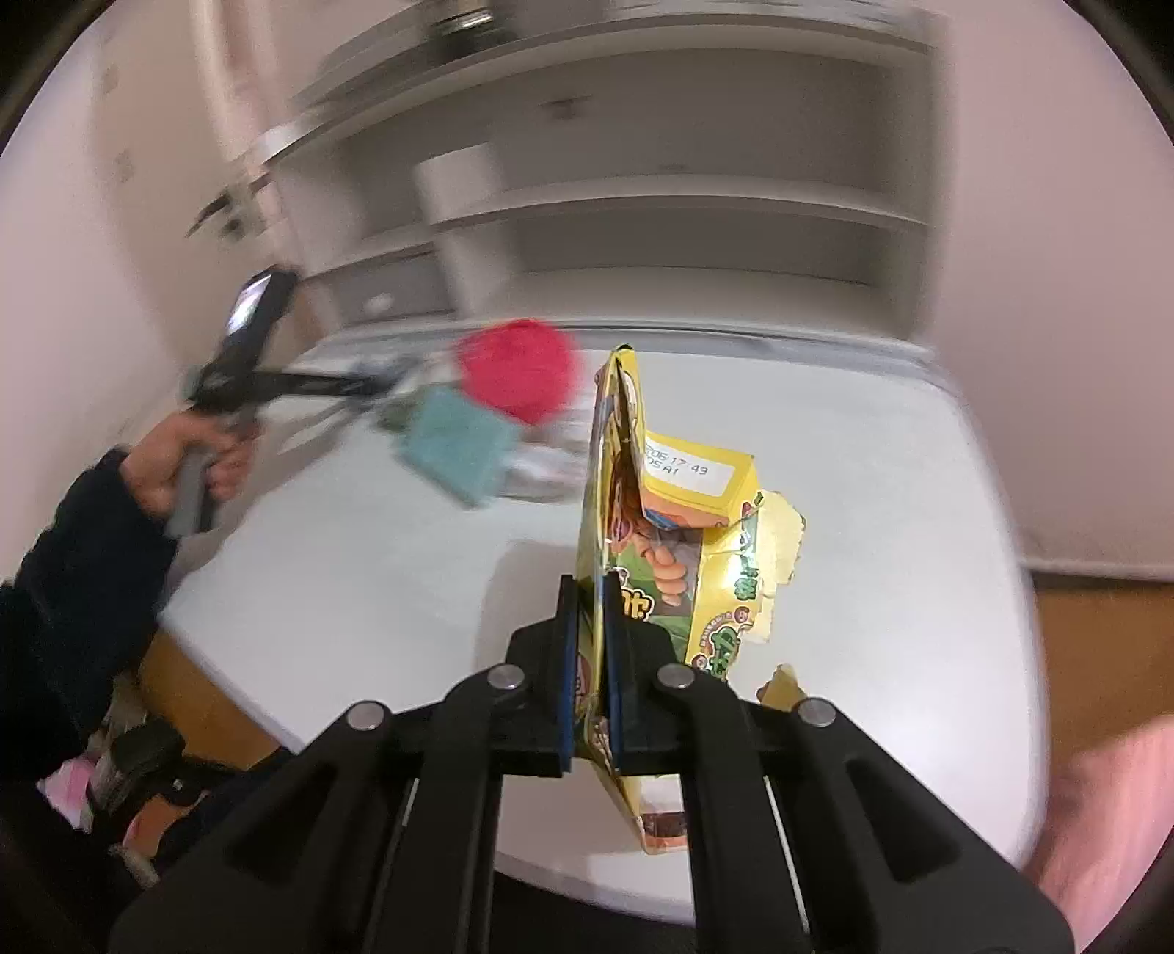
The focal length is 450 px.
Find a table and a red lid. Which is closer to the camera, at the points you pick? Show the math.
Table: pixel (880, 514), depth ≈ 22.1 cm
Red lid: pixel (514, 368), depth ≈ 28.9 cm
Compare the depths: 22.1 < 28.9
Answer: table
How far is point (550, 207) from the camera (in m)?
0.354
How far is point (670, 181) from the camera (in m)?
0.371
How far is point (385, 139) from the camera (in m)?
0.444
